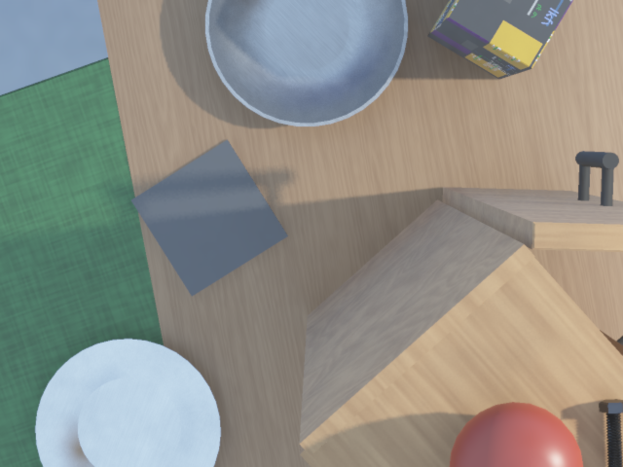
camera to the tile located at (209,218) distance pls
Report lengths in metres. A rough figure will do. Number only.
1.4
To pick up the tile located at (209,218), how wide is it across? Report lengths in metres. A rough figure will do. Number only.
0.1
